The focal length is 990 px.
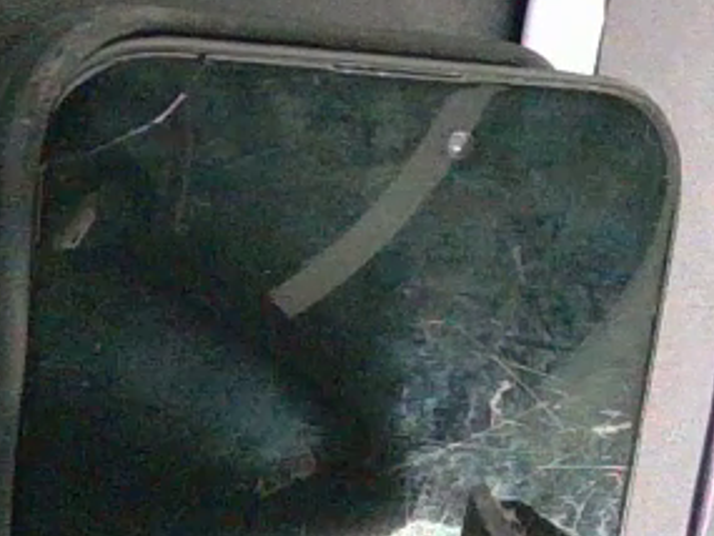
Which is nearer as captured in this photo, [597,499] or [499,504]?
[499,504]

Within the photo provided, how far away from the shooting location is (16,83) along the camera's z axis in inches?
3.24

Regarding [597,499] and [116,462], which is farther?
[597,499]

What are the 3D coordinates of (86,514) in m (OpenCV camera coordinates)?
(-0.025, 0.023, 0.089)

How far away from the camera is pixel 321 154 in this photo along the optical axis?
95mm

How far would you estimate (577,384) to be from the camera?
129 mm

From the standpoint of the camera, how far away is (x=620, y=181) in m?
0.124

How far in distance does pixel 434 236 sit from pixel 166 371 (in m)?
0.033

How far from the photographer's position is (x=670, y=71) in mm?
165

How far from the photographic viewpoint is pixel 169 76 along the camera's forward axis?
0.276ft

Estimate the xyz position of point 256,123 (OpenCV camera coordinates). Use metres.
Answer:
(-0.009, -0.013, 0.090)

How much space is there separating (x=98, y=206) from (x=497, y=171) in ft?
0.152

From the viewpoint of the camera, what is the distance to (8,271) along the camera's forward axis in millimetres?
81

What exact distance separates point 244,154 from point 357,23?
0.137ft

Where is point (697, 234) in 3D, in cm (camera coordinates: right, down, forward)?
(6.1, -0.6, 19.0)

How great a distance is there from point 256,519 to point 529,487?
4.1 cm

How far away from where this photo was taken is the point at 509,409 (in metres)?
0.122

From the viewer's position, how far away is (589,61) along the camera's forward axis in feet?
0.480

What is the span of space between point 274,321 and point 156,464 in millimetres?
18
